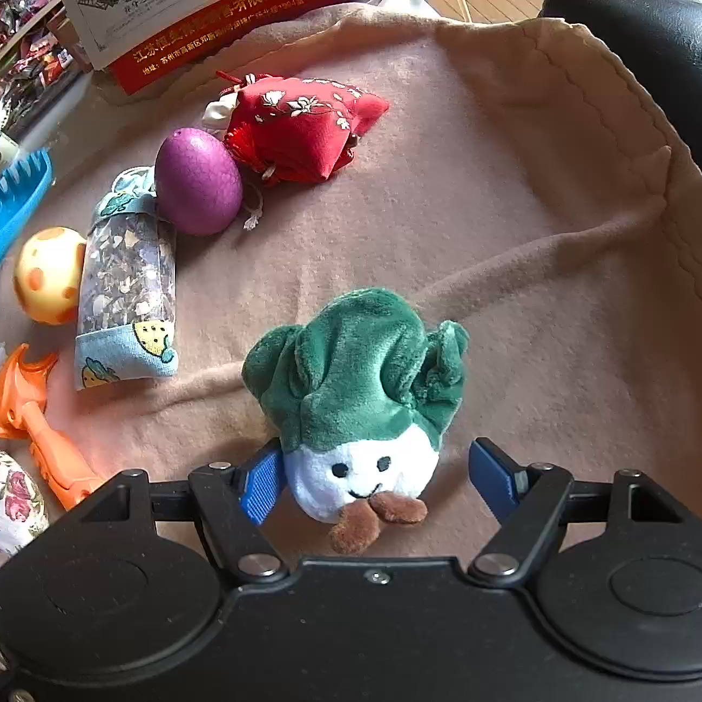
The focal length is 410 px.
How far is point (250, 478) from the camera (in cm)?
9.6
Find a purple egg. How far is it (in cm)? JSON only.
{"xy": [197, 179], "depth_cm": 14.4}
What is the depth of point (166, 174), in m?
0.142
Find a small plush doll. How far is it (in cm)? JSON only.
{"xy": [359, 391], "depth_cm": 10.3}
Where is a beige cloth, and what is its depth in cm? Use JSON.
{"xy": [521, 193], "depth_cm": 16.3}
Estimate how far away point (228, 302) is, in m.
0.176
